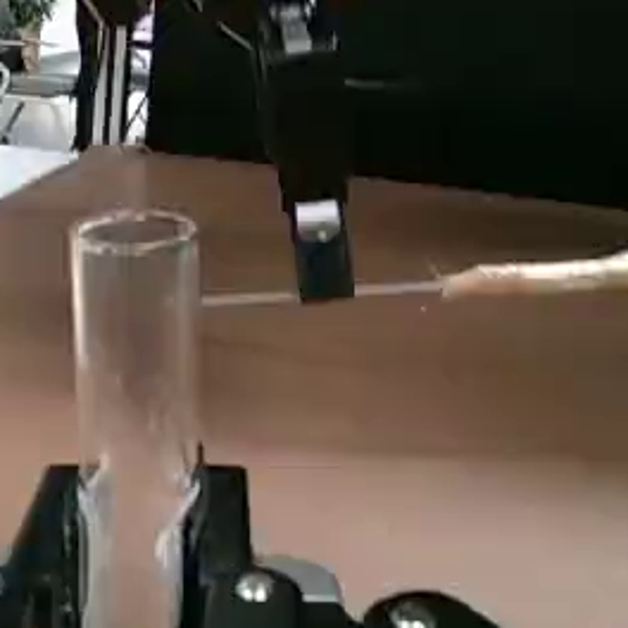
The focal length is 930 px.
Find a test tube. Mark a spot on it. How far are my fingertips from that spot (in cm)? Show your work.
Where the fingertips would meet: at (148, 515), depth ≈ 15.6 cm
Test tube: at (136, 291), depth ≈ 13.1 cm
Ahead = object depth − fingertip depth = 13.1 − 15.6 = -2.5 cm
Right of the fingertips ≈ 0.0 cm
Down from the fingertips ≈ -4.0 cm
Distance = √(ahead² + right² + down²) = √((-2.5)² + 0.0² + (-4.0)²) = 4.7 cm
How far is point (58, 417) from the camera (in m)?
0.491
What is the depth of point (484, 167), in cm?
122.2
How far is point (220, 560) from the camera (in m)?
0.119
